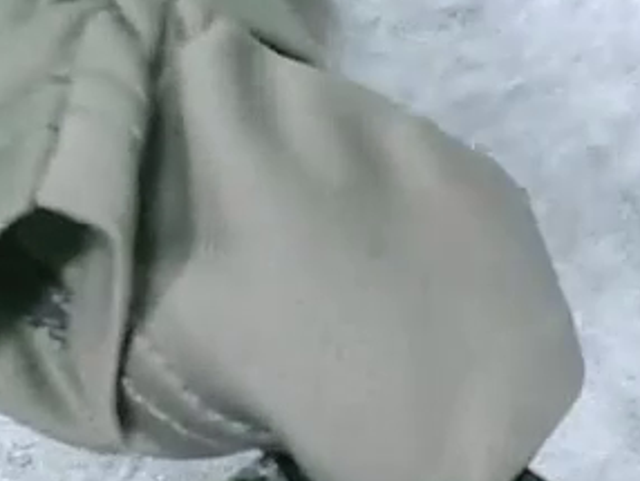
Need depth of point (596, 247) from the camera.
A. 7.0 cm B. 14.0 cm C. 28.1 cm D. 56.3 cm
C
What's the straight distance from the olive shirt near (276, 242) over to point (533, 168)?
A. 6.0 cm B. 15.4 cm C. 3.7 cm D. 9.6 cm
B
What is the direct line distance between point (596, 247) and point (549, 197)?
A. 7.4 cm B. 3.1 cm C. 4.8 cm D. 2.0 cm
D
